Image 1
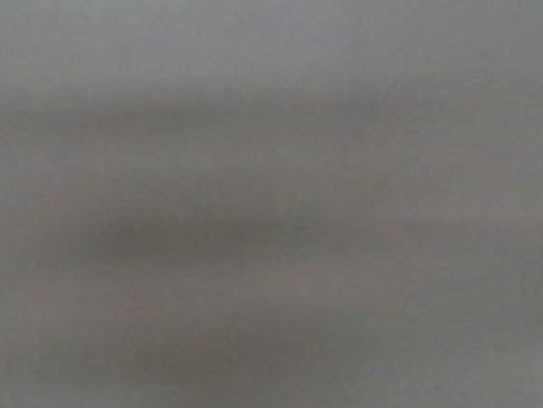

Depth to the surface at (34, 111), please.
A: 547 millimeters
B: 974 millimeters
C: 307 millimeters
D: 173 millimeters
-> A
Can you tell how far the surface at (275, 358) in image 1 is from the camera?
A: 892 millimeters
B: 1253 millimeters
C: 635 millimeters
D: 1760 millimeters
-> C
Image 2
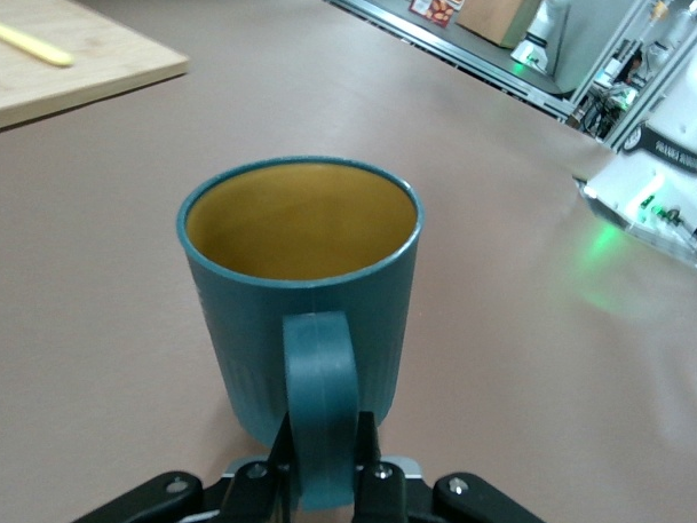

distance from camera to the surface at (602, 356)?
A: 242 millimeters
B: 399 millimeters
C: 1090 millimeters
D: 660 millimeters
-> B
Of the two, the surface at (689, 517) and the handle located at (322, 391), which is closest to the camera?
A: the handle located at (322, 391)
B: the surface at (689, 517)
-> A
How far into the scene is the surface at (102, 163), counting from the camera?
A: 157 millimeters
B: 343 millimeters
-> B
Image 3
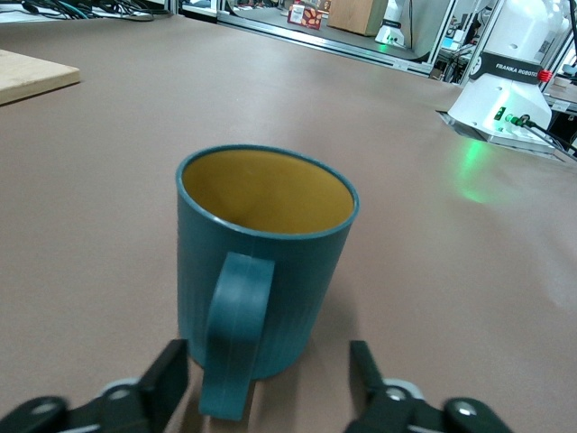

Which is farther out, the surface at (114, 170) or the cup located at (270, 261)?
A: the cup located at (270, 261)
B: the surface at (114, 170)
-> B
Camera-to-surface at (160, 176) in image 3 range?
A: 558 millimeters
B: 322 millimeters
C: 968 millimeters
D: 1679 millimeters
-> B
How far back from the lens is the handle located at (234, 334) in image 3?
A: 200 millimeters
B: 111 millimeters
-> B
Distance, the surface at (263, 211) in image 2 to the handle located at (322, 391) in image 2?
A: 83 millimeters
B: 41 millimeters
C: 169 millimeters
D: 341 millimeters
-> A
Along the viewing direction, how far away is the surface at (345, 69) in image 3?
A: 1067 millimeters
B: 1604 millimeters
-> A
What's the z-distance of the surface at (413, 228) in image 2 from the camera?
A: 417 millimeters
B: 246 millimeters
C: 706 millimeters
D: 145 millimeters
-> D
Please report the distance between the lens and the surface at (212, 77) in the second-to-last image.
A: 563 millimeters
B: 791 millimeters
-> A
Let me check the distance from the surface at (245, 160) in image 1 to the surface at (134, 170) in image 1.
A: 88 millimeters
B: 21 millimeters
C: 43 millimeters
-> A
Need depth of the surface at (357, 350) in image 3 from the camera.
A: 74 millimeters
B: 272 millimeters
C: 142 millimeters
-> C
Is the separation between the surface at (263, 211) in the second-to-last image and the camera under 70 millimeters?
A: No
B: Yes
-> A
